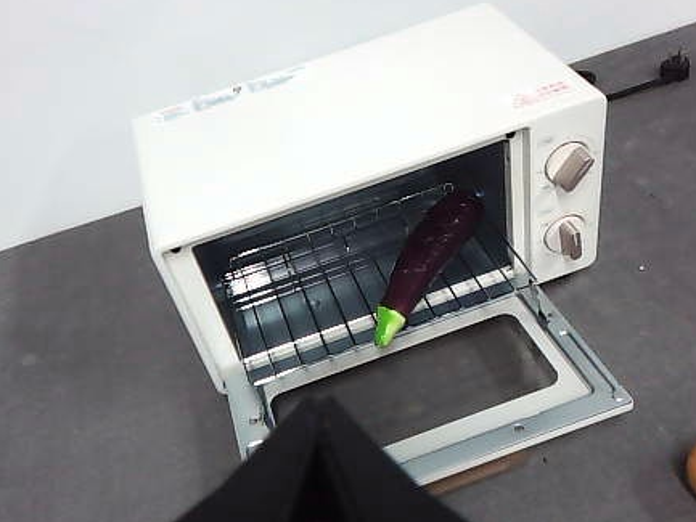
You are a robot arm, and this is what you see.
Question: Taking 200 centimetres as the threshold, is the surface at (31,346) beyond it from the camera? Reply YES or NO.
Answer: NO

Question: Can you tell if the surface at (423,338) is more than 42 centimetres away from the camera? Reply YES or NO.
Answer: YES

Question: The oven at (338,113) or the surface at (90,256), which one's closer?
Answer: Looks like the oven at (338,113).

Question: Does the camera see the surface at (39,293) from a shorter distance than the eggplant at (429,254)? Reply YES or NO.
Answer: NO

